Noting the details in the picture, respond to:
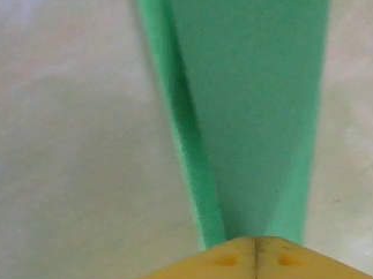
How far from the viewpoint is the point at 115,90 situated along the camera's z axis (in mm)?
91

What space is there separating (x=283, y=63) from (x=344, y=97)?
30 mm

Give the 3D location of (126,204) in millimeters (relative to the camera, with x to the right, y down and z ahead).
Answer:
(-12, 13, 97)

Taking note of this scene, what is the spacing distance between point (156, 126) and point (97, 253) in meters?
0.028

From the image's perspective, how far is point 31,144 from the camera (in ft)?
0.284

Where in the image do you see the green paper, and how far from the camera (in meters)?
[241,46], 0.089 meters

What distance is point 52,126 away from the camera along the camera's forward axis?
87mm

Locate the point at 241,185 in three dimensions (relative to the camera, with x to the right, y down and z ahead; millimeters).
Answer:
(11, 9, 95)

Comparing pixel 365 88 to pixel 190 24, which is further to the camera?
pixel 365 88

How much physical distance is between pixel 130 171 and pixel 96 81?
0.020 meters

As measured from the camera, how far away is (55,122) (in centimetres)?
8.8

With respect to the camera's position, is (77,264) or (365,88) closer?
(77,264)

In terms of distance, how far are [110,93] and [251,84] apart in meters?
0.028

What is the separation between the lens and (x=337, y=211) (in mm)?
122

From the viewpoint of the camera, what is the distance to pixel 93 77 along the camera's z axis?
0.290 ft

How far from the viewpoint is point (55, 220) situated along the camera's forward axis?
0.092 metres

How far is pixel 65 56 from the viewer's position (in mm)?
86
